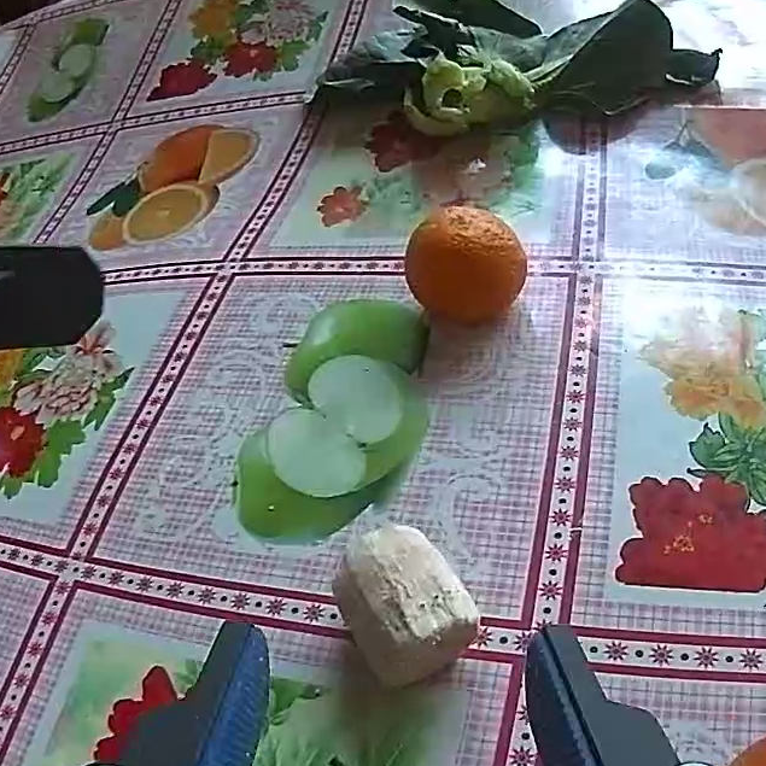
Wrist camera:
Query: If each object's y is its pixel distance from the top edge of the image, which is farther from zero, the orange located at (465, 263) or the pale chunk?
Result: the pale chunk
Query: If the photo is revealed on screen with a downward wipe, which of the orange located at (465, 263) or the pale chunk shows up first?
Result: the orange
